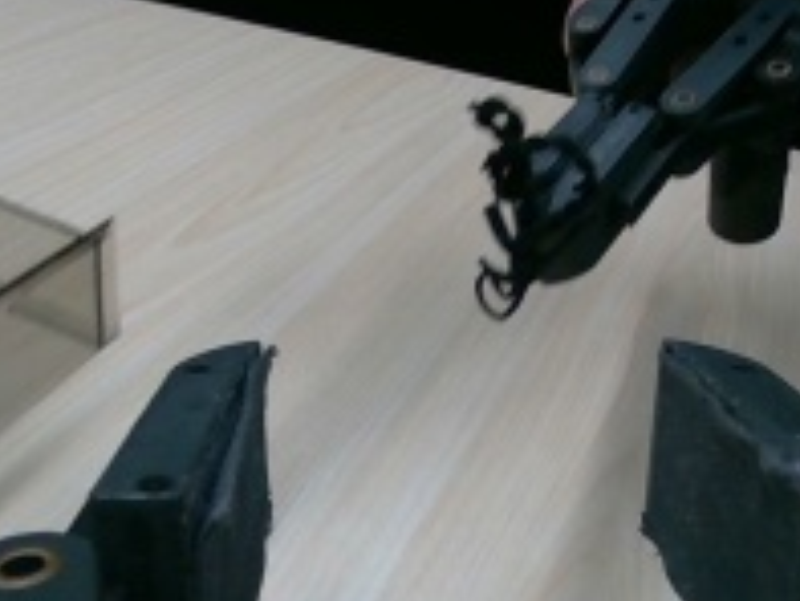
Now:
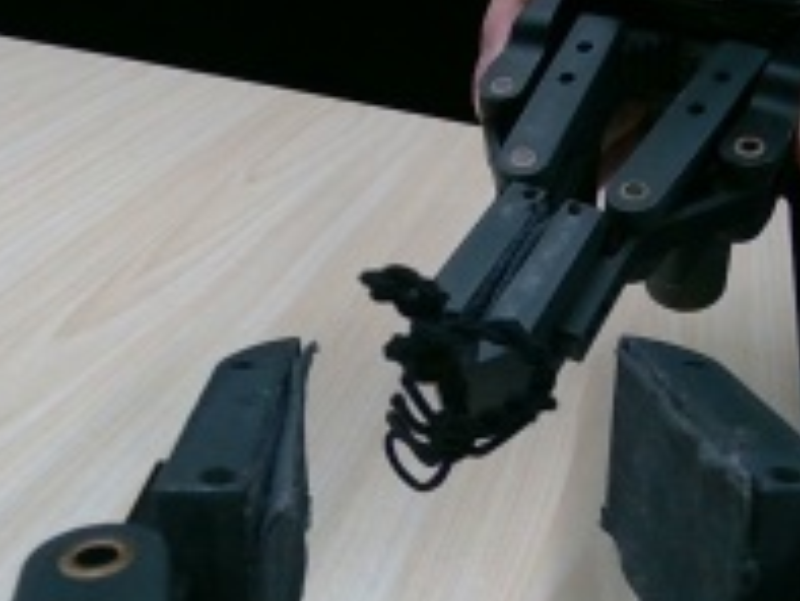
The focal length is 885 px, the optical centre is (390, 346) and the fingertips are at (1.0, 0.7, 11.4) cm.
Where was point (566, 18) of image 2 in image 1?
out of view
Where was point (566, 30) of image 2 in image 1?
out of view
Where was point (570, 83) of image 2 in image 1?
[641, 21]
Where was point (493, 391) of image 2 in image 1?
[558, 237]
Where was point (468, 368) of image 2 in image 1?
[540, 215]
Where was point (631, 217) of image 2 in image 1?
[679, 118]
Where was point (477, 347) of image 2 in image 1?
[550, 195]
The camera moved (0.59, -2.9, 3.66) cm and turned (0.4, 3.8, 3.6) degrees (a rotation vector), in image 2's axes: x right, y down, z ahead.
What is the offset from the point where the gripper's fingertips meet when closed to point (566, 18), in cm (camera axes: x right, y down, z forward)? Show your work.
Match in image 1: out of view, so can't triangulate
Estimated depth: about 19.4 cm
Right of the camera = (x - centre x) * depth / focal length = (566 - 390) * 19.4 / 885 = 3.9 cm
Down from the camera = (y - centre y) * depth / focal length = (18 - 346) * 19.4 / 885 = -7.2 cm
Offset = (right, down, depth) - fingertips = (3.9, -7.2, 19.4) - (1.0, 0.7, 11.4) = (2.9, -7.9, 8.0) cm
Would closing now pinch that exact spot? no
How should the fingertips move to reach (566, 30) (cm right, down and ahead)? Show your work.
Match in image 1: out of view, so can't triangulate
Estimated depth: about 19.4 cm
Right of the camera = (x - centre x) * depth / focal length = (566 - 390) * 19.4 / 885 = 3.9 cm
Down from the camera = (y - centre y) * depth / focal length = (30 - 346) * 19.4 / 885 = -6.9 cm
Offset = (right, down, depth) - fingertips = (3.9, -6.9, 19.4) - (1.0, 0.7, 11.4) = (2.9, -7.6, 8.0) cm
Would closing now pinch that exact spot? no
